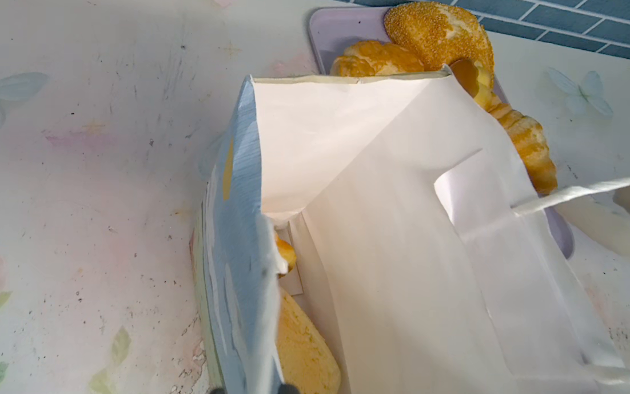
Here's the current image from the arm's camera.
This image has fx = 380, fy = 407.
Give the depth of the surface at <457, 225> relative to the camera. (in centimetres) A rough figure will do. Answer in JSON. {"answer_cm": 22}
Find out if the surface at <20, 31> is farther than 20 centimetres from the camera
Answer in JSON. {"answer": true}
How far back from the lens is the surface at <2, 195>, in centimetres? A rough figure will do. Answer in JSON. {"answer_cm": 33}
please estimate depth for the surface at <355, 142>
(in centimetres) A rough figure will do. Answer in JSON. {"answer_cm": 25}
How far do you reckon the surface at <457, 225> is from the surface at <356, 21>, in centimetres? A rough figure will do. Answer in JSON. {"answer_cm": 42}
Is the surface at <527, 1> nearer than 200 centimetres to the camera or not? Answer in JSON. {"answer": true}
